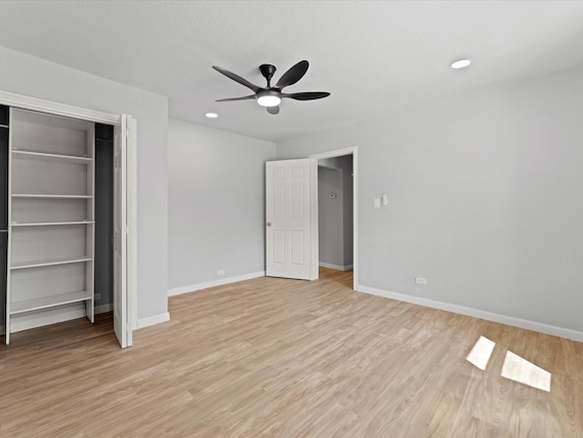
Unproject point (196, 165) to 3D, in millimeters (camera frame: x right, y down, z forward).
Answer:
(-1542, -859, 4565)

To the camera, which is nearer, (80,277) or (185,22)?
(185,22)

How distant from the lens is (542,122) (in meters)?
3.00

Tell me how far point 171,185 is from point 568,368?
477 centimetres

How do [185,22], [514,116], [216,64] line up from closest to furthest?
[185,22] < [216,64] < [514,116]

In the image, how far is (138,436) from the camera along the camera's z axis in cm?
157

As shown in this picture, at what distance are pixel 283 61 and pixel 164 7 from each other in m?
1.05

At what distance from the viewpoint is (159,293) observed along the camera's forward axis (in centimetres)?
327

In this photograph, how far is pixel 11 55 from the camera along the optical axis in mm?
2366

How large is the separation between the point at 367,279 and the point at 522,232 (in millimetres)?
2021

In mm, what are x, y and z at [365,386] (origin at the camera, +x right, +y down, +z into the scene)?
(528, 1202, 2068)

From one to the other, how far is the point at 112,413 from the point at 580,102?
4662 millimetres

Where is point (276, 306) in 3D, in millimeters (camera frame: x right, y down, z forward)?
(-208, 1153, 3775)

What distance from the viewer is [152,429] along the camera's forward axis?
1629 mm

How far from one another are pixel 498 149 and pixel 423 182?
0.87m

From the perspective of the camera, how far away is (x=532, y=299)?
307cm

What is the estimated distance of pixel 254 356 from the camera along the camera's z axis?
2471 millimetres

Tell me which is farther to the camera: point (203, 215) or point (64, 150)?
point (203, 215)

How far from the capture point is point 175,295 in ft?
13.9

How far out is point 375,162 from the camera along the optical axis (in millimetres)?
4349

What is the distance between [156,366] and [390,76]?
11.5 feet

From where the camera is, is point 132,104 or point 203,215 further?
point 203,215

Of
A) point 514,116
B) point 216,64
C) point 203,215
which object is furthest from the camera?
point 203,215
